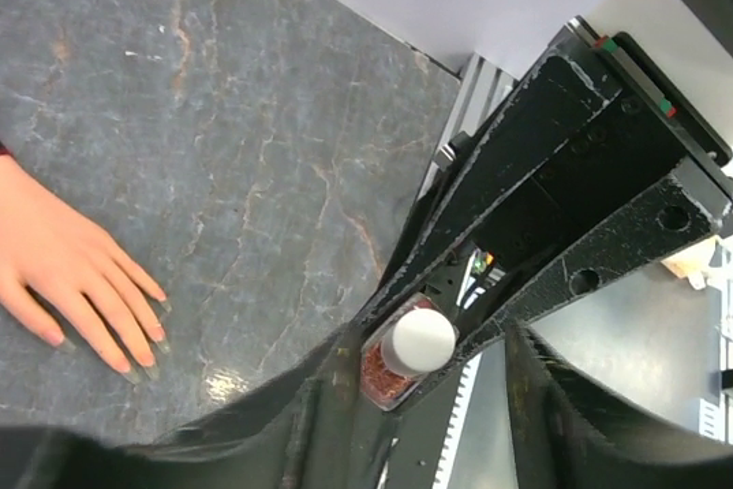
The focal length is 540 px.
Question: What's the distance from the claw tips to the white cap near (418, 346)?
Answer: 2.1 centimeters

